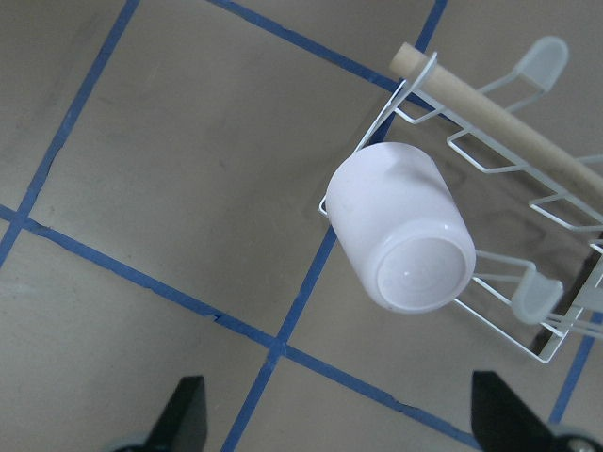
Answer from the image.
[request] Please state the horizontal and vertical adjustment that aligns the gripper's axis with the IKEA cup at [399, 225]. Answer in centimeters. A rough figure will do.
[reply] right: 3 centimeters; up: 5 centimeters
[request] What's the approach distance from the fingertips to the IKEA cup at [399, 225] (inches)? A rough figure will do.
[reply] roughly 2 inches
